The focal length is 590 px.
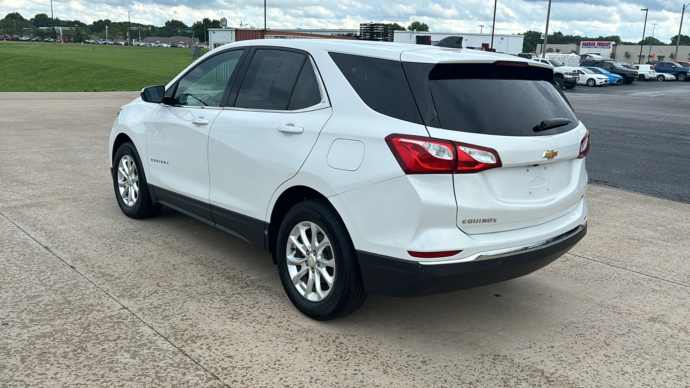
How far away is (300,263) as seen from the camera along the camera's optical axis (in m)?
3.82

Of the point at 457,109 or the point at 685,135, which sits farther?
the point at 685,135

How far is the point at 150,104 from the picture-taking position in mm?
5477

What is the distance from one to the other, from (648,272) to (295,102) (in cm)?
323

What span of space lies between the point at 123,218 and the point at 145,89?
4.56 ft

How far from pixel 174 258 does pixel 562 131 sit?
10.3ft

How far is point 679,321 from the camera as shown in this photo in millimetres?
3957

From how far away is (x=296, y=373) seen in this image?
3146mm

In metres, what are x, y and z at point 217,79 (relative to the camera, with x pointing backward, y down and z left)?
(-4.74, -0.91, 1.02)

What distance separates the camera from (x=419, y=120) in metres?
3.20

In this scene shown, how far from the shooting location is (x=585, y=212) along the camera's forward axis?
404 centimetres

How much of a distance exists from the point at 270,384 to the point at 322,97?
1.74m

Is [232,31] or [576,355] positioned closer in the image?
[576,355]

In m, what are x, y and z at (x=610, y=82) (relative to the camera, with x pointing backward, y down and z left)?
(-41.38, -7.75, -18.52)

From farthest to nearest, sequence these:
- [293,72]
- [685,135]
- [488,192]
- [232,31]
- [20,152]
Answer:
[232,31], [685,135], [20,152], [293,72], [488,192]

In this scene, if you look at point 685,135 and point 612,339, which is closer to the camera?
point 612,339

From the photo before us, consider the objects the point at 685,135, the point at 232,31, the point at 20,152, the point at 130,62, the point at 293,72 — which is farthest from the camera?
the point at 232,31

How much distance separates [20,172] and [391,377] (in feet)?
21.8

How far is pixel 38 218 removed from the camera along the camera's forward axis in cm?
579

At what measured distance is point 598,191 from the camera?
793cm

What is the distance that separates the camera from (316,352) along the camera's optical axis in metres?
3.39

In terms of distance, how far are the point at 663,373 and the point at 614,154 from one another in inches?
353

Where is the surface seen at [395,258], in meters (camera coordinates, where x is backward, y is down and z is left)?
(-3.22, 0.35, -0.27)
